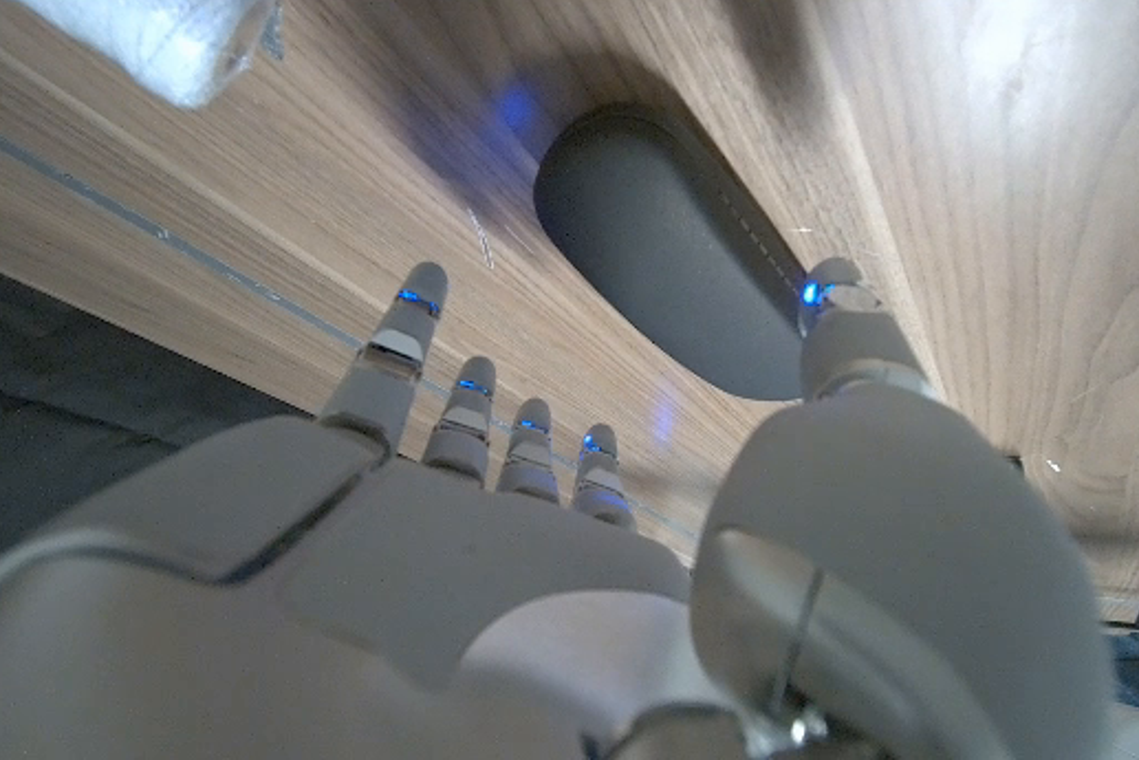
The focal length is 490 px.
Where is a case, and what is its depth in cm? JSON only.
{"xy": [670, 247], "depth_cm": 18.2}
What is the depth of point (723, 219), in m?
0.168
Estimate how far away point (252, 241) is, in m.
0.280
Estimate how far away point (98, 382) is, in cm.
50.4
